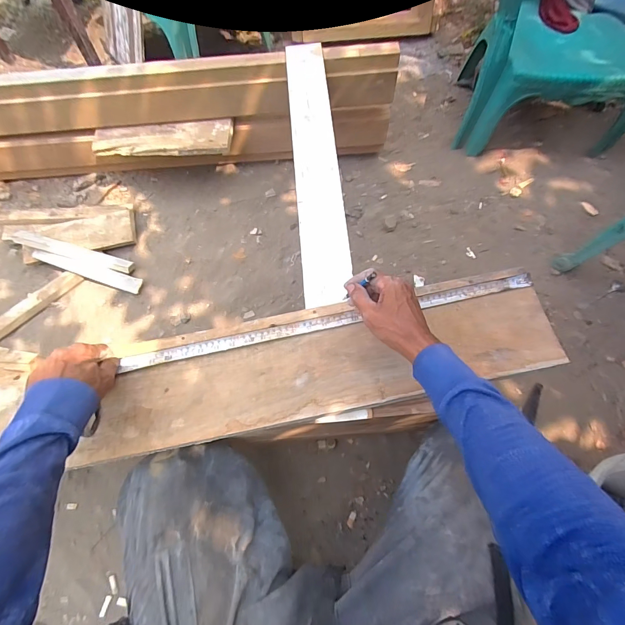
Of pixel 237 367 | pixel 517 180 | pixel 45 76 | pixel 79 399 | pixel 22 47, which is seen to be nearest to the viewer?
pixel 79 399

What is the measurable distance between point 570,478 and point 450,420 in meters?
0.113

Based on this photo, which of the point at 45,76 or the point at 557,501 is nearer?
the point at 557,501

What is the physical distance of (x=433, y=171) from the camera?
107.6 cm

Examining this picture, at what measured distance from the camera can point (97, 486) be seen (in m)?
0.752

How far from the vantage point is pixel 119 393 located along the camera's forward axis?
21.48 inches

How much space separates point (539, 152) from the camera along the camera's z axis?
3.532 ft

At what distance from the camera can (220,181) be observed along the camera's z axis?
3.516ft

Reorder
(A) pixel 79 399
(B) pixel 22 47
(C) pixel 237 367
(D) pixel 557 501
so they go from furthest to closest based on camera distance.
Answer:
(B) pixel 22 47, (C) pixel 237 367, (A) pixel 79 399, (D) pixel 557 501

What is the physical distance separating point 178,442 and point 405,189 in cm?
90.7

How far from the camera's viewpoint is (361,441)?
2.636ft

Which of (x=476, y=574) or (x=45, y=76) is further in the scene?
(x=45, y=76)

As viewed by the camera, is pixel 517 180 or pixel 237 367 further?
pixel 517 180

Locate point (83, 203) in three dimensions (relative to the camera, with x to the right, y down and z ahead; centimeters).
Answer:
(-65.7, -31.2, 102.2)

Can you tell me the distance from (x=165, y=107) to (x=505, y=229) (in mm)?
964

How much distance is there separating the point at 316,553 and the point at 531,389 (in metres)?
0.595

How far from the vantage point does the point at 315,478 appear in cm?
77.3

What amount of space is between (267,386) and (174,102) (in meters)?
0.789

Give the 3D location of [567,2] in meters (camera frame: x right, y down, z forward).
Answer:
(0.693, -0.843, 0.971)

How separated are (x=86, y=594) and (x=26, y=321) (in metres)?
0.623

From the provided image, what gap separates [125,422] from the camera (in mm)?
529

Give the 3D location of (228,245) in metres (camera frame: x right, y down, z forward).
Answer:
(-0.236, -0.189, 1.001)

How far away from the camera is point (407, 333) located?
0.443 m
